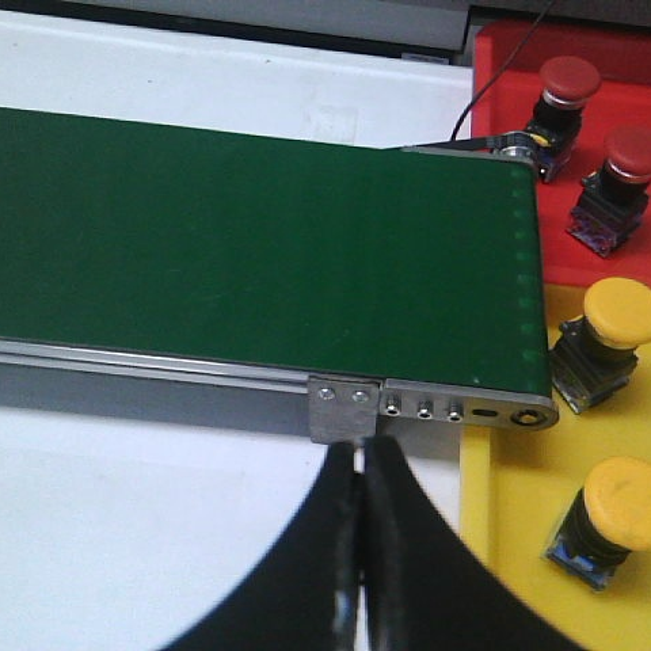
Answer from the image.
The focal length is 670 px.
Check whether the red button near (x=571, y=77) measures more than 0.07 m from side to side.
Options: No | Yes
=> No
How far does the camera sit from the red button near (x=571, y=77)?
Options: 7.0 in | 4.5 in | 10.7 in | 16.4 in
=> 16.4 in
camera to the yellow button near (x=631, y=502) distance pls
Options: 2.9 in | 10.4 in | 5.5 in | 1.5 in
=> 10.4 in
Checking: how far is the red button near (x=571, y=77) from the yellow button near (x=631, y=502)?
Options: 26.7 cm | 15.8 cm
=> 26.7 cm
